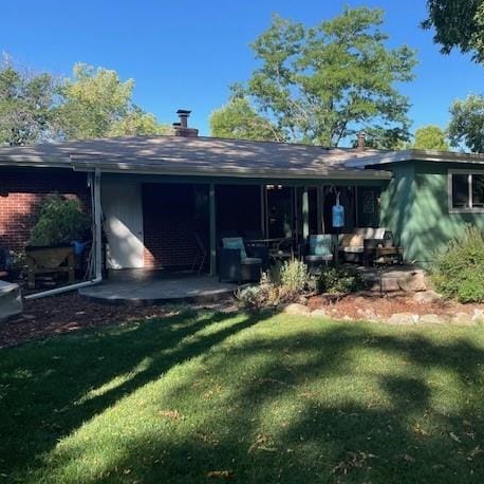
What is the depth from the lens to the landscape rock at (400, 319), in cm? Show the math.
Edges: (386, 320), (419, 320)
Physical span parallel to the image plane ≈ 39.5 cm
Span in the image = 419 - 386 = 33 px
Focal length ≈ 540 px
Depth = focal length * physical span / span in the image = 540 * 39.5 / 33 = 646.4 cm
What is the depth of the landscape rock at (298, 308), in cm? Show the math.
Edges: (283, 308), (310, 310)
Physical span parallel to the image plane ≈ 36.0 cm
Span in the image = sqrt((310 - 283)^2 + (310 - 308)^2) = 27 px
Depth = focal length * physical span / span in the image = 540 * 36.0 / 27 = 720.0 cm
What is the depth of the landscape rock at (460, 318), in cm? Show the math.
Edges: (451, 317), (473, 319)
Physical span parallel to the image plane ≈ 26.9 cm
Span in the image = sqrt((473 - 451)^2 + (319 - 317)^2) = 22 px
Depth = focal length * physical span / span in the image = 540 * 26.9 / 22 = 660.3 cm
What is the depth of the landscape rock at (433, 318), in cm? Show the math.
Edges: (419, 319), (444, 320)
Physical span parallel to the image plane ≈ 31.6 cm
Span in the image = sqrt((444 - 419)^2 + (320 - 319)^2) = 25 px
Depth = focal length * physical span / span in the image = 540 * 31.6 / 25 = 682.6 cm
